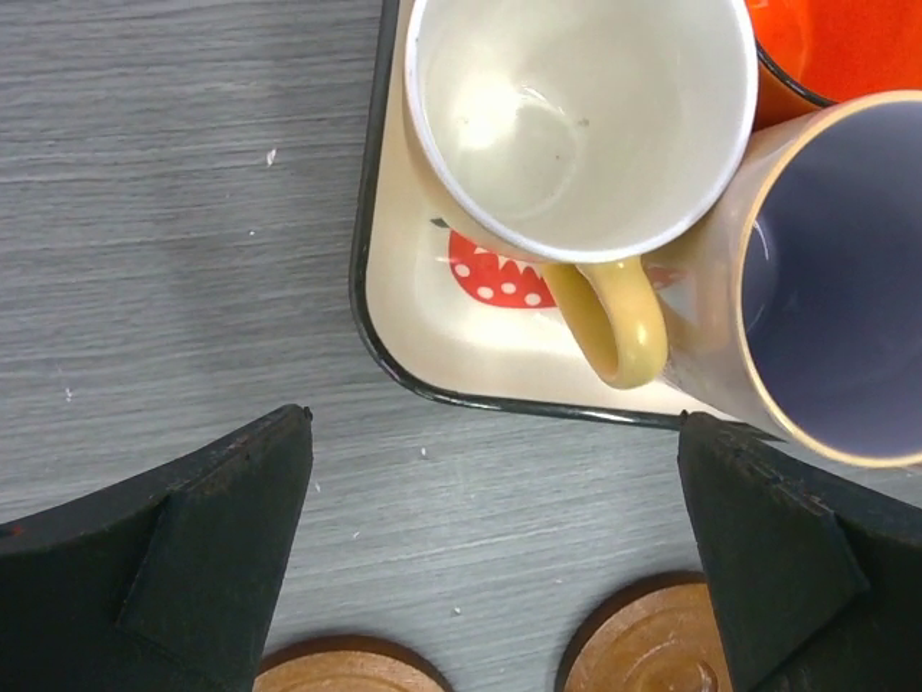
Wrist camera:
Q1. On which side should I place a label so it sits over the orange cup at [846, 49], right or left?
A1. right

Q2. Could the gripper sweep through the whole left half of the photo and hit the orange cup at [846, 49]?
A2. no

